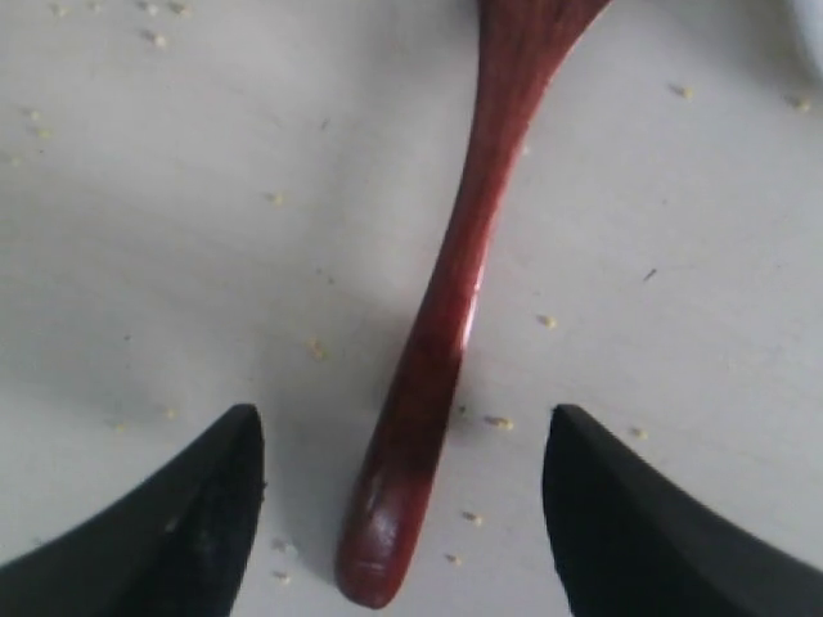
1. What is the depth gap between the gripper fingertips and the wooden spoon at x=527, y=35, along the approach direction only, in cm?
2.5 centimeters
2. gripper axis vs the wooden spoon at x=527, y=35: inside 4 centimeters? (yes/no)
No
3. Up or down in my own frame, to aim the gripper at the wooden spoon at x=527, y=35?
Up
